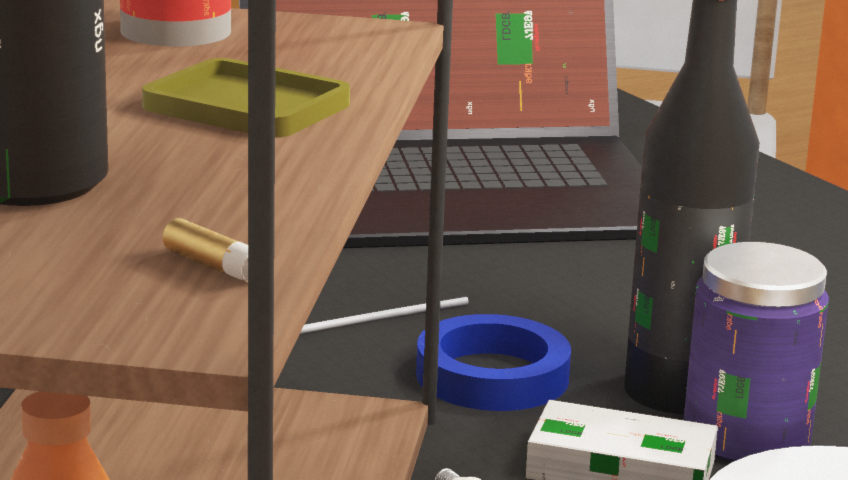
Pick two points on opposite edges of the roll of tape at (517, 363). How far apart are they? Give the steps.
Real size ≈ 9.0 cm
Edge pixels: (438, 360), (569, 365)
Size in pixels = √((569 − 438)² + (365 − 360)²) = 131 px
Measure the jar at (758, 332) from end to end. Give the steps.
Real size ≈ 14.0 cm
Edge pixels: (746, 456), (767, 243)
Size in pixels = √((767 − 746)² + (456 − 243)²) = 214 px
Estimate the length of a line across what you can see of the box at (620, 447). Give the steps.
Real size ≈ 11.6 cm
Edge pixels: (530, 438), (714, 457)
Size in pixels = √((714 − 530)² + (457 − 438)²) = 185 px
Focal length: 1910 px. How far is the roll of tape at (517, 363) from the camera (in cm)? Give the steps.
Distance = focal length × real size / size in pixels = 1910 × 9.0 / 131 = 131.2 cm
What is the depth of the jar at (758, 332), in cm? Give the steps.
Distance = focal length × real size / size in pixels = 1910 × 14.0 / 214 = 125.0 cm
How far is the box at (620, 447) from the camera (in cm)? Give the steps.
Distance = focal length × real size / size in pixels = 1910 × 11.6 / 185 = 119.8 cm
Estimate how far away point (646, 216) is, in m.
1.275
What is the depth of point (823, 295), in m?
1.222
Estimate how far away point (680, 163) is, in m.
1.242
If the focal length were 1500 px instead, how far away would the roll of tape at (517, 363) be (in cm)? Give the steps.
Distance = focal length × real size / size in pixels = 1500 × 9.0 / 131 = 103.1 cm
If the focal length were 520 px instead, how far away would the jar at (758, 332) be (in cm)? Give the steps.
Distance = focal length × real size / size in pixels = 520 × 14.0 / 214 = 34.0 cm
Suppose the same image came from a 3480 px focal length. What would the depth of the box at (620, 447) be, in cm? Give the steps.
Distance = focal length × real size / size in pixels = 3480 × 11.6 / 185 = 218.2 cm
